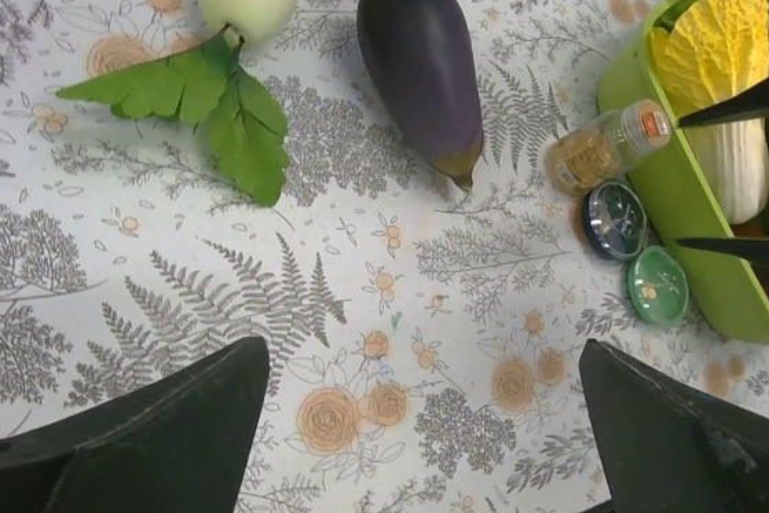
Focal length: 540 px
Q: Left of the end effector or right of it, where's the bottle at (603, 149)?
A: right
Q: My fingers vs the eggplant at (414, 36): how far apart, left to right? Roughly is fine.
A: left: 1 centimeter
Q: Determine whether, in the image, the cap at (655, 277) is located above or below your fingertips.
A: above
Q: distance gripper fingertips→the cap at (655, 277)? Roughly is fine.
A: 41 centimeters
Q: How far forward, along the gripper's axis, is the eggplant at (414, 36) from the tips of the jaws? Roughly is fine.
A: 26 centimeters
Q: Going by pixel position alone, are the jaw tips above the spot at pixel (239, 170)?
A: no
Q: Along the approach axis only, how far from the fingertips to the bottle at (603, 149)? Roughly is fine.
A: 27 centimeters
